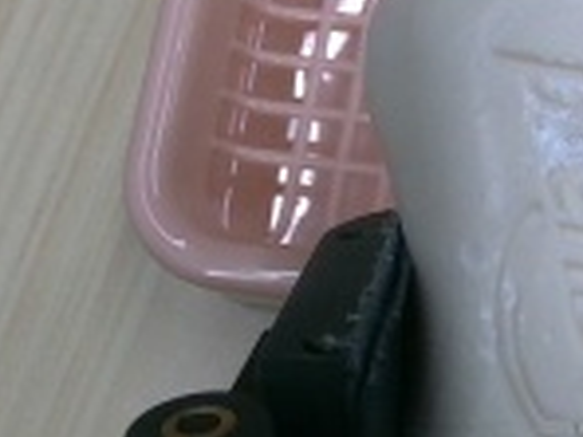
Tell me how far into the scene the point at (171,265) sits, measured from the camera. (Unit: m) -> Roughly 0.156 m.
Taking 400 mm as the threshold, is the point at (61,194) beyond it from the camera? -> nope
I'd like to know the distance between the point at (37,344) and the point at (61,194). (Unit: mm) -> About 32 mm.
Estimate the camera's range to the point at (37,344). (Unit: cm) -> That's 19.4 cm.
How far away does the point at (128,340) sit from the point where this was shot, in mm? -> Approximately 188 mm.
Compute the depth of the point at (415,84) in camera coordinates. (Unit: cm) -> Its depth is about 8.0 cm.
